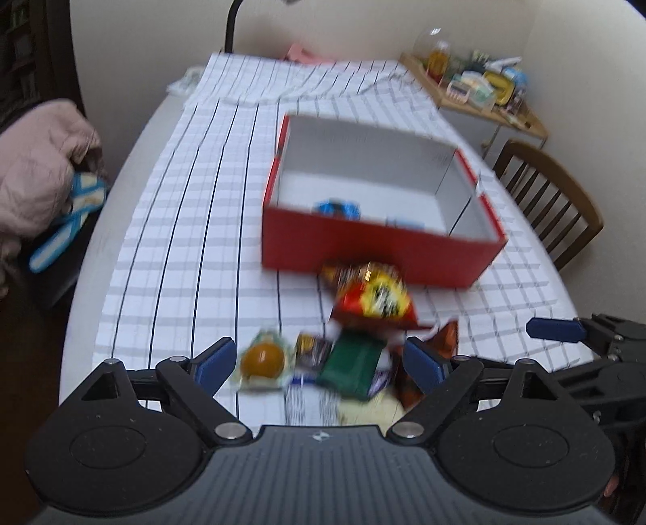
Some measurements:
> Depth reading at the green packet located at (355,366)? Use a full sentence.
The distance from the camera to the green packet located at (355,366) is 28.5cm.
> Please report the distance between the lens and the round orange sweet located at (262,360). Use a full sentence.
From where the picture was taken, the round orange sweet located at (262,360) is about 27.0cm away.
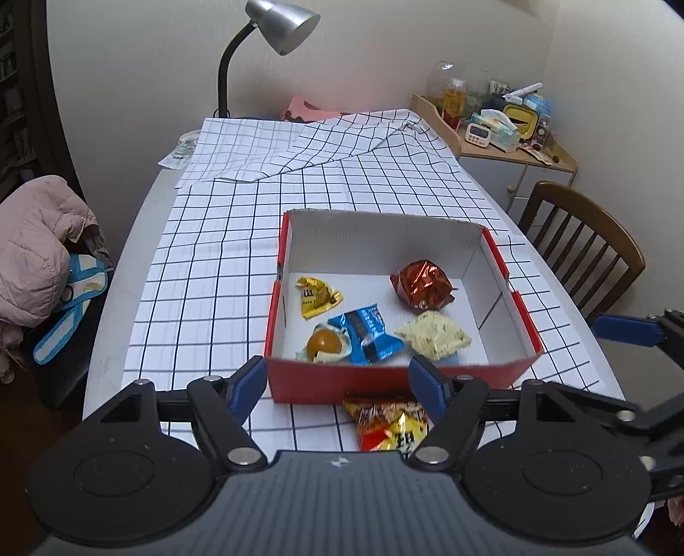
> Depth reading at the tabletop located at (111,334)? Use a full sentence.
The distance from the camera to the tabletop located at (111,334) is 36.6cm.
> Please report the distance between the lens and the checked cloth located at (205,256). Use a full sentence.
From where the picture was taken, the checked cloth located at (205,256) is about 48.3cm away.
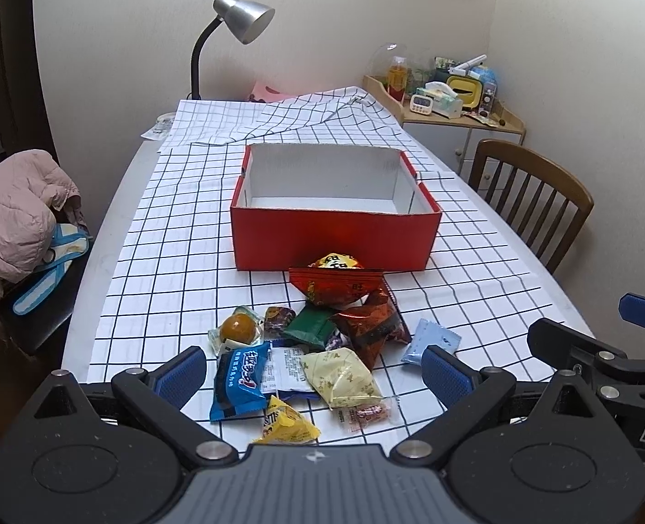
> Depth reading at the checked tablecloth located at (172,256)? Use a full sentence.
The distance from the camera to the checked tablecloth located at (172,256) is 49.9cm.
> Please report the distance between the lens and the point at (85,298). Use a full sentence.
From where the picture was taken, the point at (85,298) is about 41.5cm away.
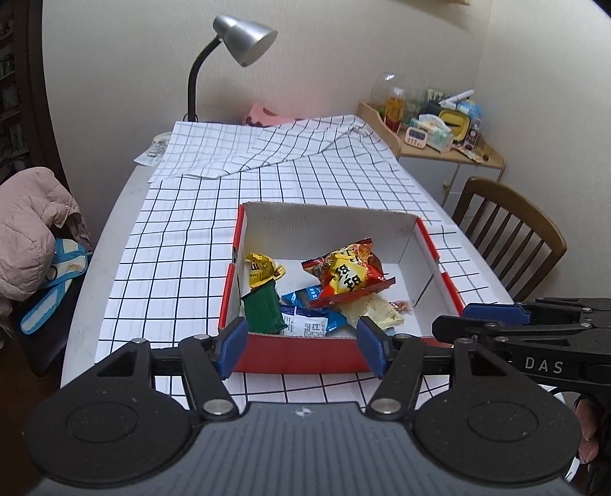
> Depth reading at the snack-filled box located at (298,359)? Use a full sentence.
The distance from the camera to the snack-filled box located at (298,359) is 30.0cm.
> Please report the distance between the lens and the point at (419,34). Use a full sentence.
From where the picture was taken, the point at (419,34) is about 84.7cm away.
